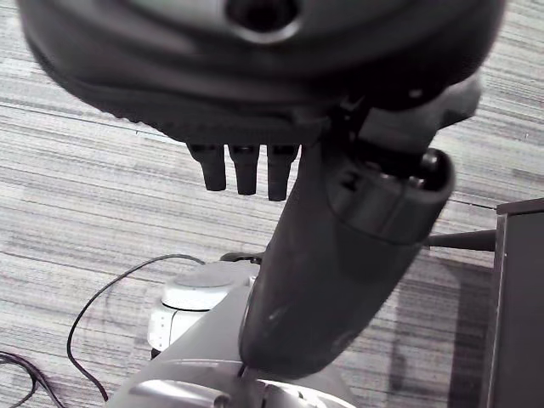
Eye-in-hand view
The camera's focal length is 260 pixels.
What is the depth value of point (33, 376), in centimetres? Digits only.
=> 51.5
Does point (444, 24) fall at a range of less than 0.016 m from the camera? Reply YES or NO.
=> NO
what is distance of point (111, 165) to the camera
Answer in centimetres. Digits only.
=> 59.5
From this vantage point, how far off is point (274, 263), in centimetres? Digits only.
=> 8.5
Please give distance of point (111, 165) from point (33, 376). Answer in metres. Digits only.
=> 0.469
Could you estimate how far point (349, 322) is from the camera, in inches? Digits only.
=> 3.0
